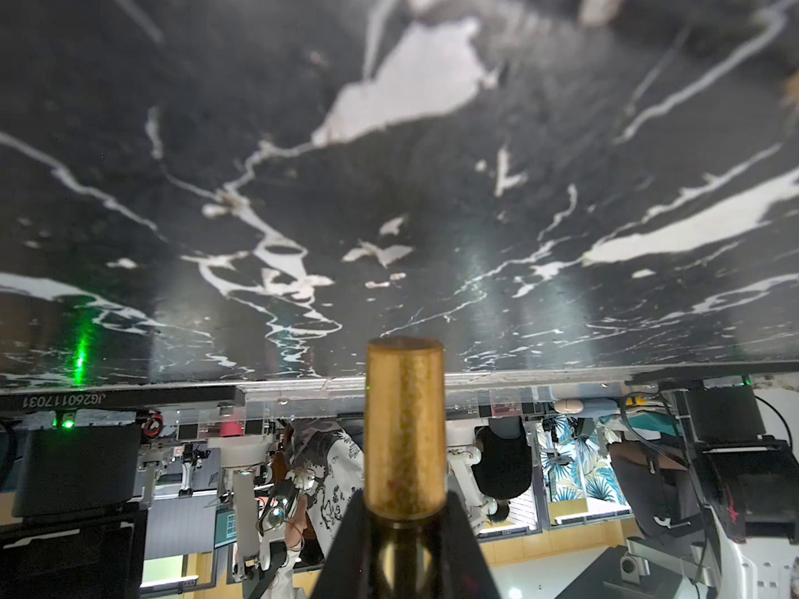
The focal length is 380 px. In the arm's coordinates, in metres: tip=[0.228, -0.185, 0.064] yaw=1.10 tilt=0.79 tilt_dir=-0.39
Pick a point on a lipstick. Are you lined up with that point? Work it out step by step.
Lipstick: pixel (405, 425)
Spot straight below the gripper: (397, 298)
Gap right in the picture ≈ 0.000 m
Gap up in the picture ≈ 0.027 m (measured parallel to the ground, though from here the point appears below the landing spot)
Picture right, in the arm's axes = (cos(yaw), sin(yaw)) = (cos(1.10), sin(1.10)) = (0.454, 0.891)
Picture up, in the arm's axes = (-sin(yaw), cos(yaw)) = (-0.891, 0.454)
Move = gap right × picture right + gap up × picture up = 0.000 × (0.454, 0.891) + 0.027 × (-0.891, 0.454) = (-0.024, 0.012) m
Goal = tip + move = (0.228, -0.185) + (-0.024, 0.012) = (0.204, -0.173) m
Distance to move = √((-0.024)² + 0.012²) = 0.027 m
Lined up (within 0.02 m)? 0.027 ≥ 0.02, so no
